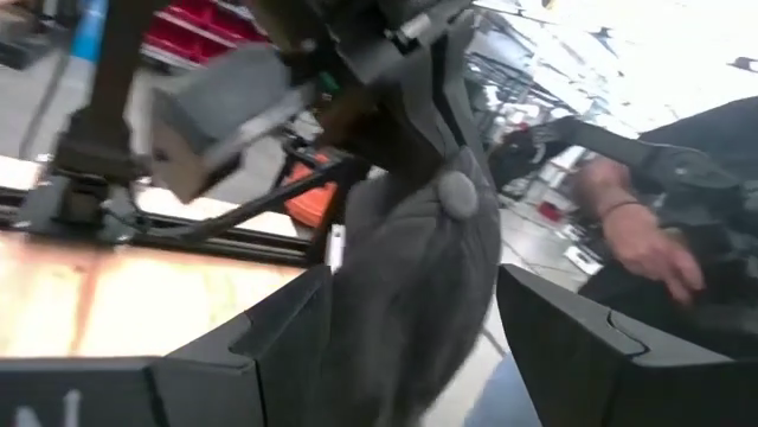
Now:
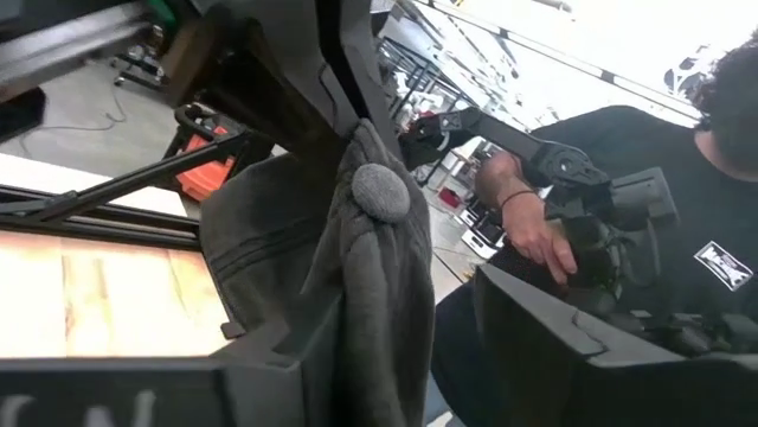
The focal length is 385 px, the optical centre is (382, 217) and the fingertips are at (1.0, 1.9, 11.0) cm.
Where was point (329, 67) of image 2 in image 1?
[438, 111]
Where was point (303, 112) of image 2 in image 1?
[419, 147]
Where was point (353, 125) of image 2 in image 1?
[455, 151]
